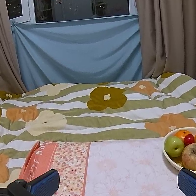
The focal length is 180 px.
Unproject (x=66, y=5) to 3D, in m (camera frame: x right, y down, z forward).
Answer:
(-0.301, -0.856, 1.528)

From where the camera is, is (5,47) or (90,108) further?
(5,47)

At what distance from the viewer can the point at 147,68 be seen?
152.5cm

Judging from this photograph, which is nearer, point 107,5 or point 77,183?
point 77,183

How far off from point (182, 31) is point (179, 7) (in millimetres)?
207

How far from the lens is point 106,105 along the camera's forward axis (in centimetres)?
112.5

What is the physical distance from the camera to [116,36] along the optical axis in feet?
5.238

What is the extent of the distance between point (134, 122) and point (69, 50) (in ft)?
3.289

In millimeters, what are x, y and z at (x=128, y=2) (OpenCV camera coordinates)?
(250, -888, 1507)

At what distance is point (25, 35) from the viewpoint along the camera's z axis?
1572 mm

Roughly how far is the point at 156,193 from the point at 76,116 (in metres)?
0.743

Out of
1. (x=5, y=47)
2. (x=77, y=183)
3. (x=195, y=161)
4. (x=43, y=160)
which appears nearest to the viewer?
(x=195, y=161)

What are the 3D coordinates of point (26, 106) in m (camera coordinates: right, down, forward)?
(-0.513, 0.046, 1.258)

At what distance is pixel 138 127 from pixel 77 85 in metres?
0.637

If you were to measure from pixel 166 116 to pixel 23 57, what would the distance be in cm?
139.2

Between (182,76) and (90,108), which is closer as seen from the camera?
(90,108)

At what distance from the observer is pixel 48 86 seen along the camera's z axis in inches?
58.64

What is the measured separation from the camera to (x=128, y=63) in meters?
1.693

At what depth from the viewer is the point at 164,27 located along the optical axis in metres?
1.271

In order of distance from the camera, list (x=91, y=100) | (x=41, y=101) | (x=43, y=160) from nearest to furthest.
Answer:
(x=43, y=160), (x=91, y=100), (x=41, y=101)

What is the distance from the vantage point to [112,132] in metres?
0.906

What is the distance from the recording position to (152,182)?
39.0 centimetres

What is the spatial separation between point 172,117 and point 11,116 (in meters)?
0.985
